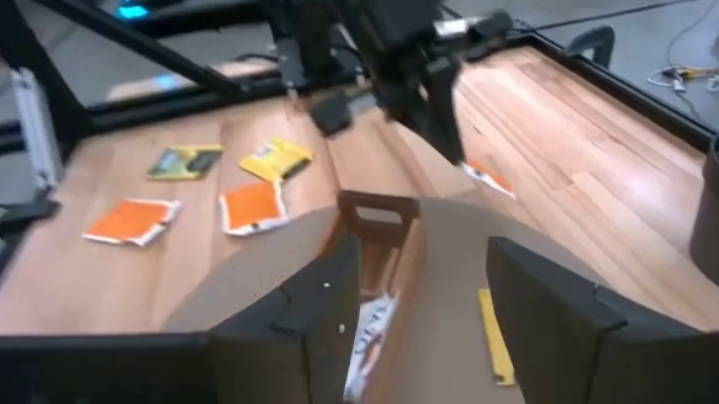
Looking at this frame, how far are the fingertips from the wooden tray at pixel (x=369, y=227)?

Straight-line range from the fingertips to the wooden tray at pixel (x=369, y=227): 23.9 cm.

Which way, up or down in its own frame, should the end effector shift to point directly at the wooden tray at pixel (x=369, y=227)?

For pointing at the wooden tray at pixel (x=369, y=227), the required vertical shift in the gripper's own frame is down.

